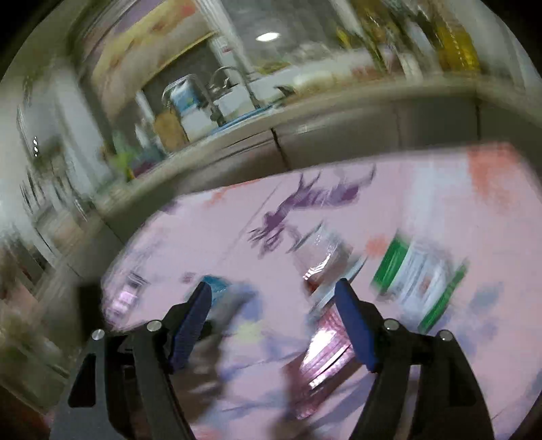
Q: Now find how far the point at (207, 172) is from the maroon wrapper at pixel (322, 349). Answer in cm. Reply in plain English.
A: Straight-line distance, the maroon wrapper at pixel (322, 349) to the point at (207, 172): 65.5 centimeters.
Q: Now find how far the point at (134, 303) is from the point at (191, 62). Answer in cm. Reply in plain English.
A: Straight-line distance, the point at (191, 62) to the point at (134, 303): 126.6 centimeters.
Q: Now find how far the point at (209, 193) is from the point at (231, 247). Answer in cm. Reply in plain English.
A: Straight-line distance, the point at (231, 247) to the point at (209, 193): 33.2 centimeters.
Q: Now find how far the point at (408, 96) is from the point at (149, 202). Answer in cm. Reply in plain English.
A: Straight-line distance, the point at (149, 202) to the point at (408, 96): 105.3 centimeters.
